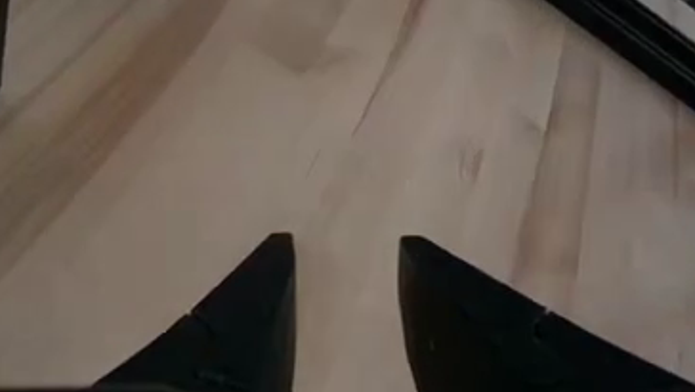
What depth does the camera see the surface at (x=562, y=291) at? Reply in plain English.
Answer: It's about 43.2 centimeters away.
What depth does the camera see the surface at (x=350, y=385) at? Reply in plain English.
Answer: It's about 32.2 centimeters away.
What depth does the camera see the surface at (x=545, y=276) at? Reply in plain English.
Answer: It's about 43.1 centimeters away.
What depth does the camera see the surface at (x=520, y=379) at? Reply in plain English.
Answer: It's about 6.6 centimeters away.
